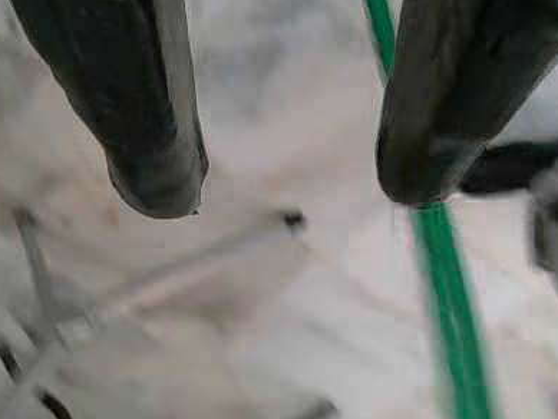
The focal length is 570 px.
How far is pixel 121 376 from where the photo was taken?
984mm

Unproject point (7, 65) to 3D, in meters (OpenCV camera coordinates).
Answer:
(-0.411, -0.218, 0.854)

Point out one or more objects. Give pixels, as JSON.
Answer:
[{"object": "green wire", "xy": [451, 299]}]

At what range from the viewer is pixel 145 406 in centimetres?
99.8

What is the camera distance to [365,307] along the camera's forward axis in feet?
2.861

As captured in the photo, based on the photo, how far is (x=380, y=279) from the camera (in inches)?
33.58

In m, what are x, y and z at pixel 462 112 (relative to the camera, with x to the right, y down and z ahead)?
(0.023, -0.012, 0.073)

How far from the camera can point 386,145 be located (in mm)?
97

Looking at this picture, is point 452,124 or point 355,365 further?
point 355,365

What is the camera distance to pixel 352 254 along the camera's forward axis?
0.847 metres

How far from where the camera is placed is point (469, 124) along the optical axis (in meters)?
0.074

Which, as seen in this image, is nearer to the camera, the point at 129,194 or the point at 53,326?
the point at 129,194

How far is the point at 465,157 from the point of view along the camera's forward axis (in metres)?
0.086

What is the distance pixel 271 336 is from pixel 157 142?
86.6 centimetres

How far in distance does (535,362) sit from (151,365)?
0.618m

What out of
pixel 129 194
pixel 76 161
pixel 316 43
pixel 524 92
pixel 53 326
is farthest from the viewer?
pixel 76 161

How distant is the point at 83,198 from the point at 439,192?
0.864m

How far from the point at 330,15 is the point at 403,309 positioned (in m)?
0.435
